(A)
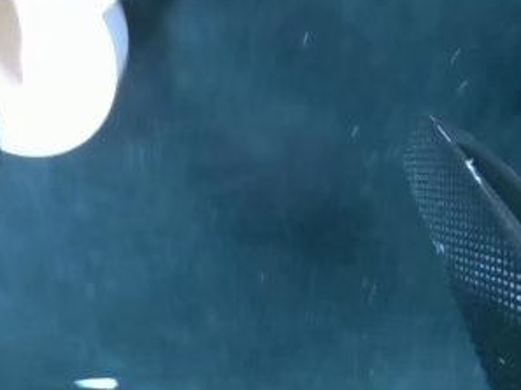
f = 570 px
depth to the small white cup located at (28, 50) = 18 centimeters
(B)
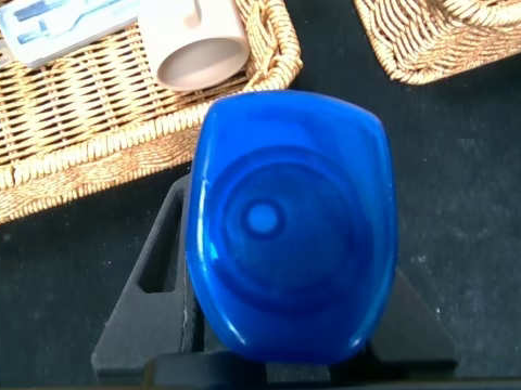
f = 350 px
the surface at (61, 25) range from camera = 20 centimeters
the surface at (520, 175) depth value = 25 centimeters
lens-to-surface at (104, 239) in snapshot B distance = 20 centimeters
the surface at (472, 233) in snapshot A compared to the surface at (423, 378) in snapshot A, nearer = the surface at (472, 233) in snapshot A
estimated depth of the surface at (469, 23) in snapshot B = 19 centimeters
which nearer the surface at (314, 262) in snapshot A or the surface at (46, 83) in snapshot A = the surface at (46, 83) in snapshot A
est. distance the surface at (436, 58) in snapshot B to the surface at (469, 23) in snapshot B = 4 centimeters
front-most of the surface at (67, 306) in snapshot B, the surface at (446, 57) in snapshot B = the surface at (67, 306) in snapshot B
